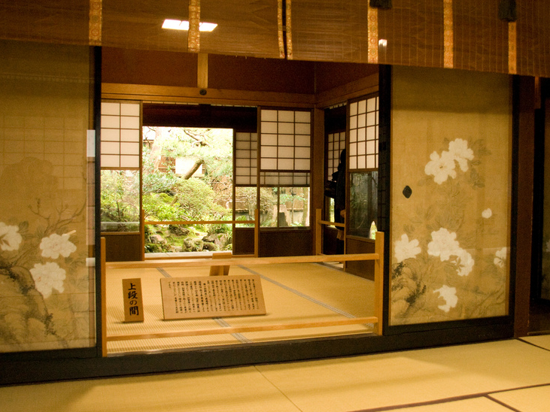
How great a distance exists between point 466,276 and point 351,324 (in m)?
0.87

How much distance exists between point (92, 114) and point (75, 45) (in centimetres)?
36

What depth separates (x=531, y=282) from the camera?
16.6ft

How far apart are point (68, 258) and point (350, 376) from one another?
1.63 meters

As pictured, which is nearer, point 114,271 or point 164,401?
point 164,401

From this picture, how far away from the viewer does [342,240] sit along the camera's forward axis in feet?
22.8

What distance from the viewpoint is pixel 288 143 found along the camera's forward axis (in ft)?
25.1

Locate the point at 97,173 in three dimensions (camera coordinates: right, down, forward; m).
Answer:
(-0.93, -0.17, 3.04)

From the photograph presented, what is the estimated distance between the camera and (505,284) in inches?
151

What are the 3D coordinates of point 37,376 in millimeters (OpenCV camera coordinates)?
(-1203, 870, 2957)

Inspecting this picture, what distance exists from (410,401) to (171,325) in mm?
1914

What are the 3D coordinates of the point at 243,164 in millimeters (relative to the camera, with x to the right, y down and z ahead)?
(-441, -591, 8069)

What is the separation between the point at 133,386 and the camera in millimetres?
2913

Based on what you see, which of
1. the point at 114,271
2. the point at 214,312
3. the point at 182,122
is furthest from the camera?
the point at 182,122

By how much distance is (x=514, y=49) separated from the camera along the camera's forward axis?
11.5ft

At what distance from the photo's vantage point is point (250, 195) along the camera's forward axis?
10.0 metres

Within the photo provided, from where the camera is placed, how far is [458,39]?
338 centimetres

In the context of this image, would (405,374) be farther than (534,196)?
No

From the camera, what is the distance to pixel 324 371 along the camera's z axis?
10.3 ft

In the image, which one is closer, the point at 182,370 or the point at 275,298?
the point at 182,370

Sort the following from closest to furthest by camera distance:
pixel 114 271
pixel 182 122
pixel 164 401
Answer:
pixel 164 401 → pixel 114 271 → pixel 182 122

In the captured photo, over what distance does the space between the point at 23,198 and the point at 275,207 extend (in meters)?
4.82

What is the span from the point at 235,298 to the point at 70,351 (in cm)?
155
